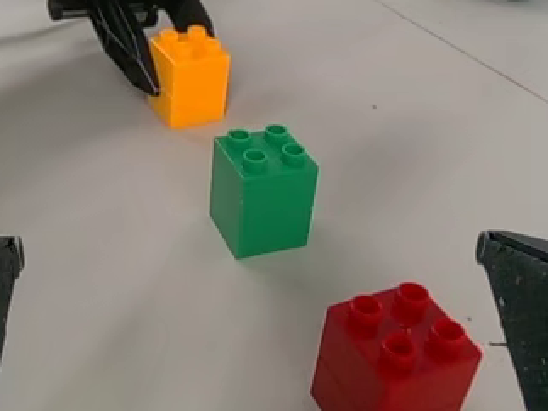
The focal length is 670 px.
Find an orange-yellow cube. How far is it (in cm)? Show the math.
Position in the image: (192, 60)
Edge pixels: (188, 126), (191, 28)
Apparent span = sqrt((191 - 188)^2 + (126 - 28)^2) = 98 px
True span ≈ 4.9 cm
Distance from the camera = focal length * true span / apparent span = 670 * 4.9 / 98 = 33.5 cm
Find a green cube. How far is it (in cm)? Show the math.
Position in the image: (263, 177)
Edge pixels: (264, 131), (264, 252)
Apparent span = 252 - 131 = 121 px
True span ≈ 4.7 cm
Distance from the camera = focal length * true span / apparent span = 670 * 4.7 / 121 = 26.0 cm
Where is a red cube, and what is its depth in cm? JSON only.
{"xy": [396, 365], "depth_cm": 16.8}
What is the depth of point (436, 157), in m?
0.331
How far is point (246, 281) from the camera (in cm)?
25.0
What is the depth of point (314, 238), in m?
0.273
